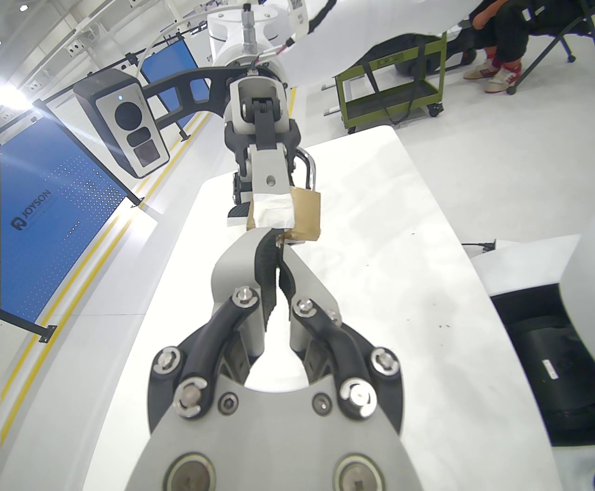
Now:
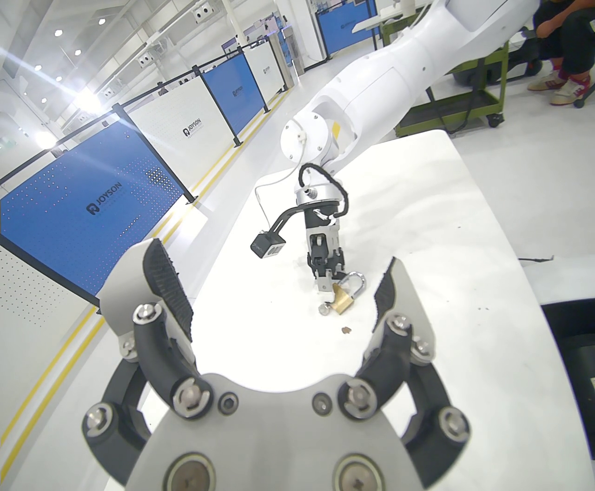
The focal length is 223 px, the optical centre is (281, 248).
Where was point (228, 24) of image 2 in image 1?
[166, 9]
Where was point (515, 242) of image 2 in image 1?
[458, 228]
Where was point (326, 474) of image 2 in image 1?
on the gripper
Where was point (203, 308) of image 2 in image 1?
[144, 343]
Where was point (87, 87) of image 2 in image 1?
[9, 81]
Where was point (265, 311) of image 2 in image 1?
hidden
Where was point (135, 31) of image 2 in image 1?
[63, 17]
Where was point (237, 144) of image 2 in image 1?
[184, 138]
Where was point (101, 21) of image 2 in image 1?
[23, 8]
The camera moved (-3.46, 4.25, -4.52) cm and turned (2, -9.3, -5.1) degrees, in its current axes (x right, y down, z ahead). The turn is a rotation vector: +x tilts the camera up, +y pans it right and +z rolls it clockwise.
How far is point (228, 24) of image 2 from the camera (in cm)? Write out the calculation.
Match in image 1: (166, 9)
Lens distortion: too large to triangulate
Estimated depth ≈ 415.8 cm
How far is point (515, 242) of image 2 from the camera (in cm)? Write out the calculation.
Match in image 1: (458, 228)
Lens distortion: too large to triangulate
Estimated depth ≈ 88.2 cm
